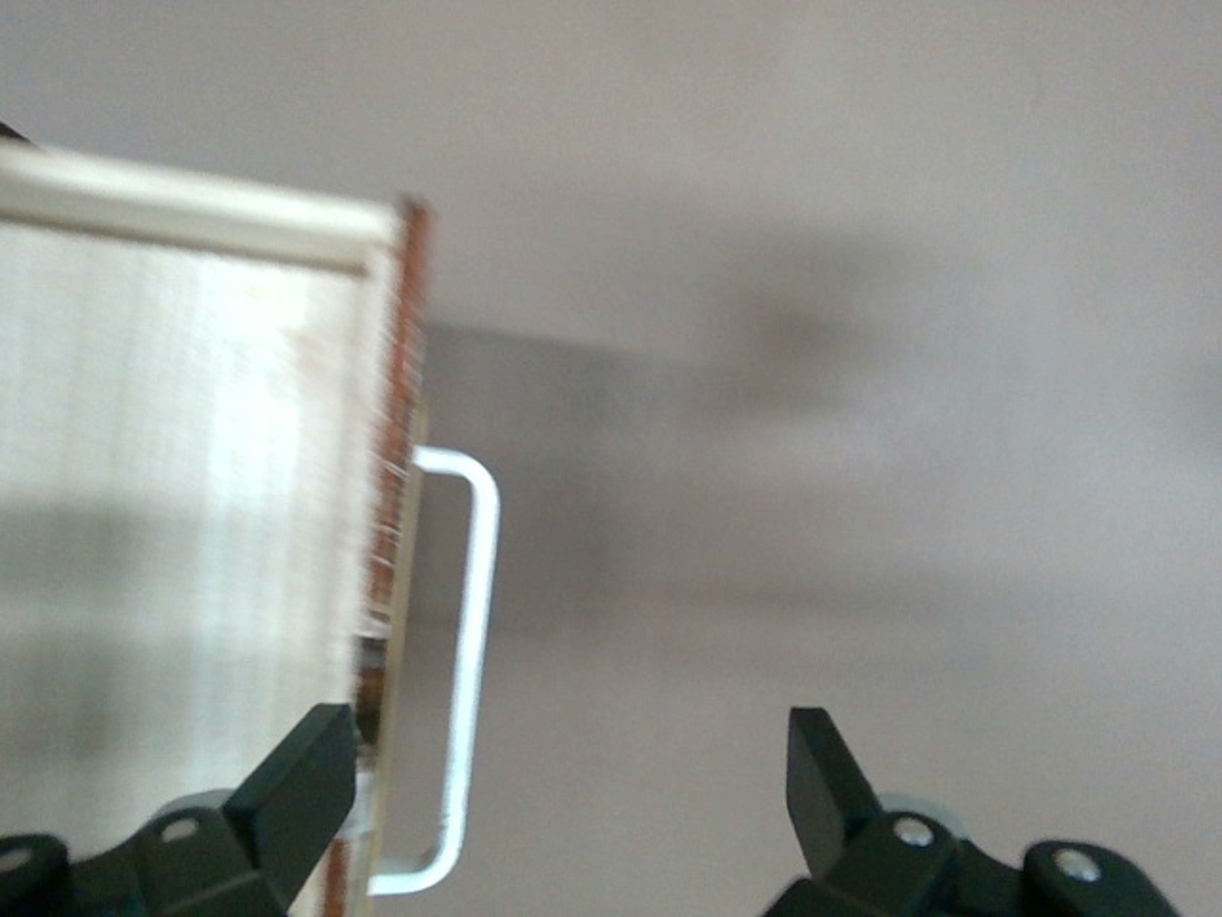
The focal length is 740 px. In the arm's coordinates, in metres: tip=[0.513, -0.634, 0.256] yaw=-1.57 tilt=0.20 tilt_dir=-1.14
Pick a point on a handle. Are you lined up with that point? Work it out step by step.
Handle: at (401, 877)
Where the gripper would land: (517, 576)
Gap right in the image ~ -0.051 m
Gap up in the image ~ -0.087 m
Image right, in the arm's axes = (cos(yaw), sin(yaw)) = (cos(-1.57), sin(-1.57)) = (0.001, -1.000)
Image up, in the arm's axes = (-sin(yaw), cos(yaw)) = (1.000, 0.001)
Move = gap right * image right + gap up * image up = -0.051 * (0.001, -1.000) + (-0.087) * (1.000, 0.001) = (-0.087, 0.051) m
New position = tip + move = (0.513, -0.634) + (-0.087, 0.051) = (0.426, -0.583) m
Distance to move = sqrt((-0.087)**2 + 0.051**2) = 0.101 m
Lined up (within 0.02 m)? 0.101 >= 0.02, so no
